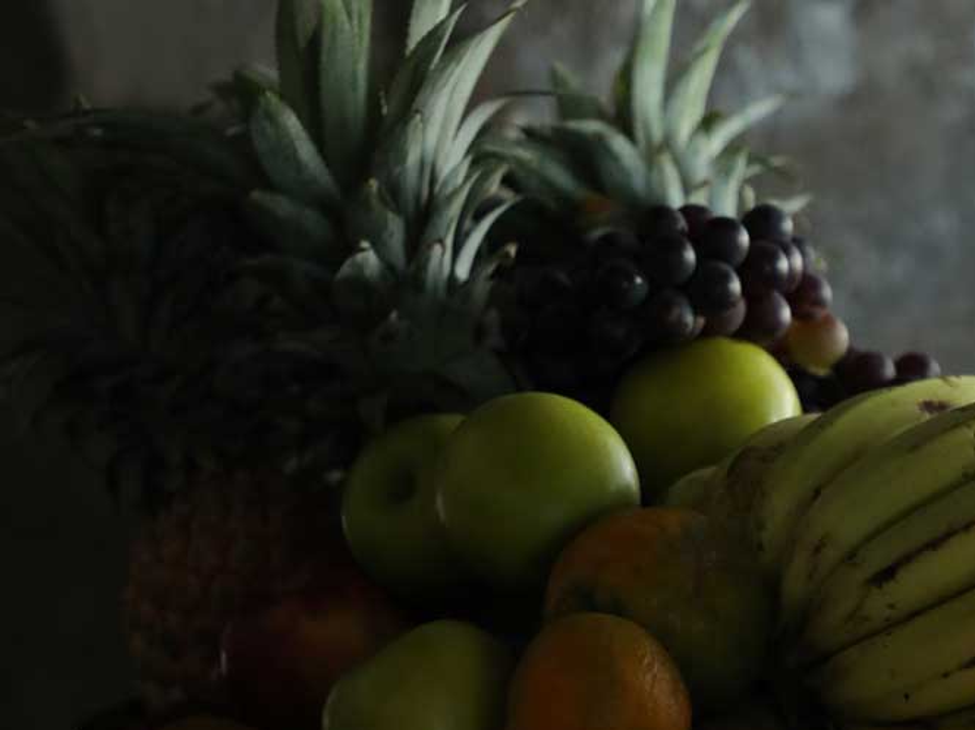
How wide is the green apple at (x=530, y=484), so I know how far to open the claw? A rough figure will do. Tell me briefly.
I'd put it at 3 inches.
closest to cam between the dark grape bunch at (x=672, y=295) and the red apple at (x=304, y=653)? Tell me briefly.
The red apple, by the look of it.
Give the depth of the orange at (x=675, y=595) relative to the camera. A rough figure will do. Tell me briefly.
Its depth is about 32 inches.
